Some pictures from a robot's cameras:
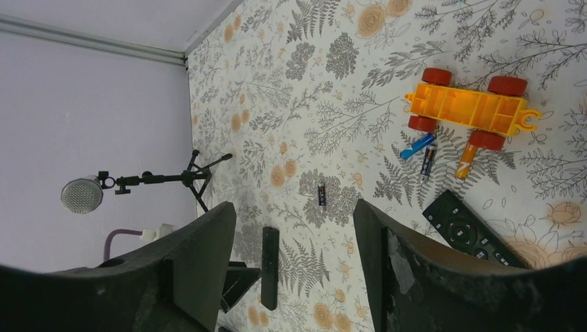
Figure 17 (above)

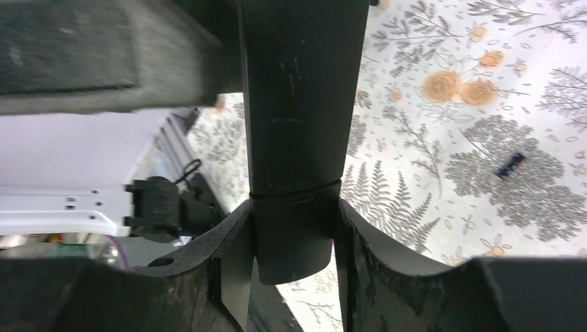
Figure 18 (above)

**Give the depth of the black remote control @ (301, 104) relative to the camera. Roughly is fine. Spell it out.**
ninety-eight millimetres

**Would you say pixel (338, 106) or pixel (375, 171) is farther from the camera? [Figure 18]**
pixel (375, 171)

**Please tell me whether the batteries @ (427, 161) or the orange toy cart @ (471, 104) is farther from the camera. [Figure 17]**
the batteries

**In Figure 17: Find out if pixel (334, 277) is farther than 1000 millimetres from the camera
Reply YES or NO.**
NO

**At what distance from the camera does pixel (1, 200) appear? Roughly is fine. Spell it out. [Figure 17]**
six hundred forty-six millimetres

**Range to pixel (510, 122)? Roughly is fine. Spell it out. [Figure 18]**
two hundred ninety-eight millimetres

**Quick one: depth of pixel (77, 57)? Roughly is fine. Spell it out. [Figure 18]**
sixty-one millimetres

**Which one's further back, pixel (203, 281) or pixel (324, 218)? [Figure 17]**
pixel (324, 218)

